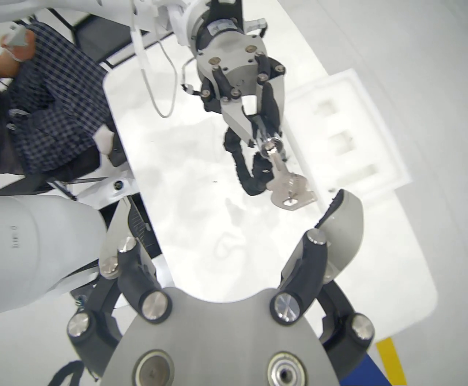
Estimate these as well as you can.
<question>narrower than 120 mm, the white foam tray?</question>
<answer>No</answer>
